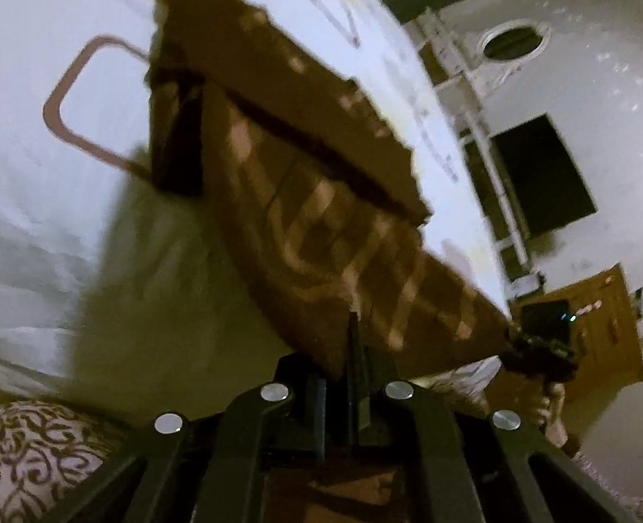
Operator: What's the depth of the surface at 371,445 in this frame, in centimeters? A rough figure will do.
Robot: 7 centimeters
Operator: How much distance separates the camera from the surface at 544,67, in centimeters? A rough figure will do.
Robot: 206 centimeters
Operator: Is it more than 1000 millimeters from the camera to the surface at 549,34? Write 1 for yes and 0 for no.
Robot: 1
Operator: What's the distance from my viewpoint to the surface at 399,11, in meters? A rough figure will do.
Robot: 2.64 meters
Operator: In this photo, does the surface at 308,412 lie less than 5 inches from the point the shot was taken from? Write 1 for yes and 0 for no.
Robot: 1
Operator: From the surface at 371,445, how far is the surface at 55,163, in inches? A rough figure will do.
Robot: 7 inches
